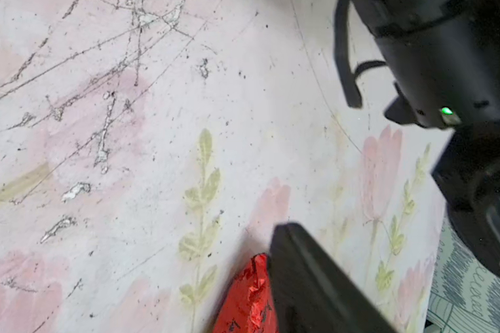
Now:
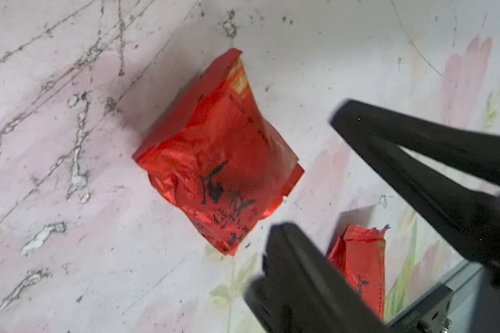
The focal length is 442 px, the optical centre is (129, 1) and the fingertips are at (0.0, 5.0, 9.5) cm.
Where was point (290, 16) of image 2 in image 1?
[244, 72]
